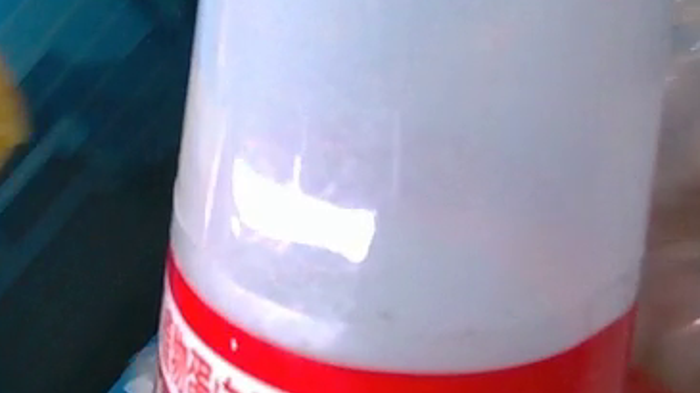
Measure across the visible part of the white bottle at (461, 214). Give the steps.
Real span ≈ 4.0 cm
Edges: (176, 179), (642, 237)
Apparent span = √((642 − 176)² + (237 − 179)²) = 470 px
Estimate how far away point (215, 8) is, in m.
0.062
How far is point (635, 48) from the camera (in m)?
0.059
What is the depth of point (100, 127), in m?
0.788
